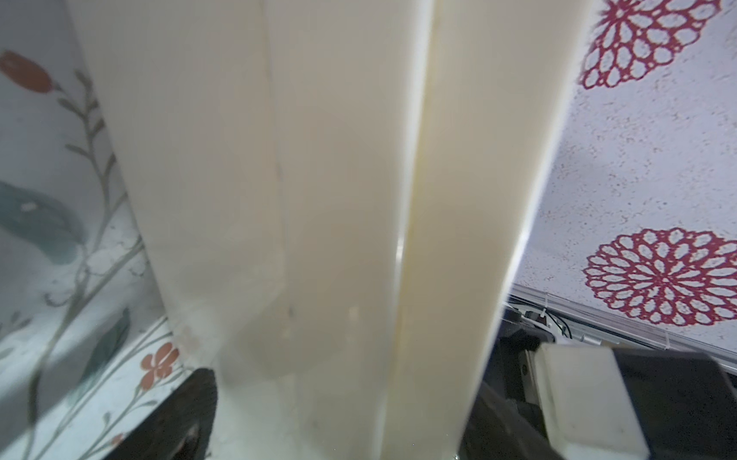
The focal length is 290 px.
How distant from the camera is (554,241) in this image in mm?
593

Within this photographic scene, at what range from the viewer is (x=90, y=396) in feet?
0.29

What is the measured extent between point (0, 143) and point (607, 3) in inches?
22.71

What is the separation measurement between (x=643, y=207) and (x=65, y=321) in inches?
26.45

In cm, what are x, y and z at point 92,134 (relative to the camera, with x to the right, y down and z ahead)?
(-7.7, -2.5, 7.2)

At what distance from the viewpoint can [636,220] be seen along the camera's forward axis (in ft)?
1.70

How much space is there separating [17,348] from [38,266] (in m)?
0.02

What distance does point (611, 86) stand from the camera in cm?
44.1

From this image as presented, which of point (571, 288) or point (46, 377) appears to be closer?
point (46, 377)

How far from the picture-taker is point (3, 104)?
0.186ft

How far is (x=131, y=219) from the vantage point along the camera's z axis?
0.283ft

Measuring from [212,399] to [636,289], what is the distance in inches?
28.23

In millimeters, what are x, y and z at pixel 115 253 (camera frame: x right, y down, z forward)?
(-81, 7, 84)

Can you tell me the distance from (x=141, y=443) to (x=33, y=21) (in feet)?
0.31

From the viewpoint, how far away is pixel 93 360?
85mm

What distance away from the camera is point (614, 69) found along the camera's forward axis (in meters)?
0.43

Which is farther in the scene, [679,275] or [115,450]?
[679,275]

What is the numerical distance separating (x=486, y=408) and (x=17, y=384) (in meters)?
0.12

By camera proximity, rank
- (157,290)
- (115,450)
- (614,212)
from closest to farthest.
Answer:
(115,450) < (157,290) < (614,212)

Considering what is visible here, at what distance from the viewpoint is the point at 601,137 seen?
47.8 cm

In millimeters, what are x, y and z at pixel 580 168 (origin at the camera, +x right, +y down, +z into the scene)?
(342, -96, 511)

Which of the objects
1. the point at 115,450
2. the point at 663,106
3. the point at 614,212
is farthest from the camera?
the point at 614,212

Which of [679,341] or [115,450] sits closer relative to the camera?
[115,450]
